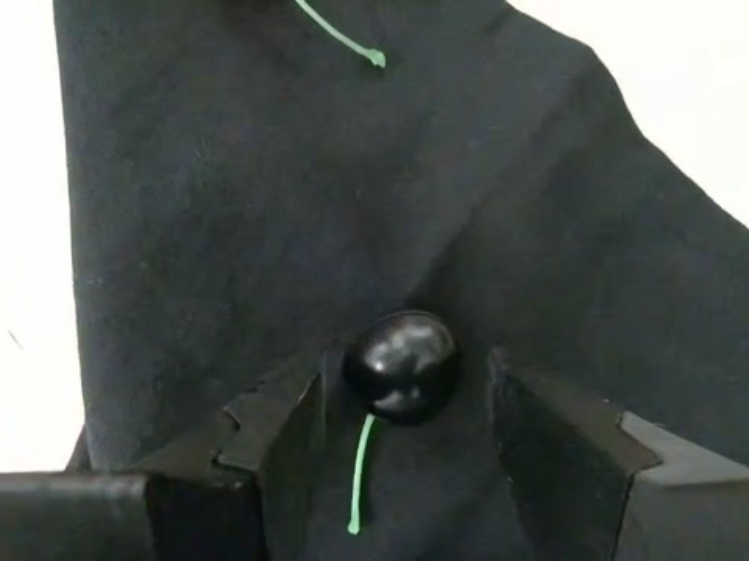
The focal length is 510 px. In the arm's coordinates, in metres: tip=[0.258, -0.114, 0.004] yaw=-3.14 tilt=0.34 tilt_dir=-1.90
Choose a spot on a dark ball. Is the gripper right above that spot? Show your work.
Dark ball: pixel (401, 357)
Going straight down, the gripper lands at: (415, 373)
Offset right in the picture ≈ -0.004 m
Offset up in the picture ≈ 0.004 m
Picture right, in the arm's axes = (cos(yaw), sin(yaw)) = (cos(-3.14), sin(-3.14)) = (-1.000, -0.002)
Picture up, in the arm's axes = (-sin(yaw), cos(yaw)) = (0.002, -1.000)
Move = offset right · picture right + offset up · picture up = -0.004 · (-1.000, -0.002) + 0.004 · (0.002, -1.000) = (0.004, -0.004) m
Target = tip + move = (0.258, -0.114) + (0.004, -0.004) = (0.262, -0.118) m
Length of the move = √(0.004² + (-0.004)²) = 0.006 m
Lined up (within 0.02 m)? 0.006 < 0.02, so yes
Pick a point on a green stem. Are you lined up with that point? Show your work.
Green stem: pixel (356, 515)
Going straight down, the gripper lands at: (415, 373)
Offset right in the picture ≈ -0.012 m
Offset up in the picture ≈ -0.036 m
Picture right, in the arm's axes = (cos(yaw), sin(yaw)) = (cos(-3.14), sin(-3.14)) = (-1.000, -0.002)
Picture up, in the arm's axes = (-sin(yaw), cos(yaw)) = (0.002, -1.000)
Move = offset right · picture right + offset up · picture up = -0.012 · (-1.000, -0.002) + (-0.036) · (0.002, -1.000) = (0.012, 0.036) m
Target = tip + move = (0.258, -0.114) + (0.012, 0.036) = (0.270, -0.078) m
Length of the move = √(0.012² + 0.036²) = 0.038 m
Lined up (within 0.02 m)? 0.038 ≥ 0.02, so no
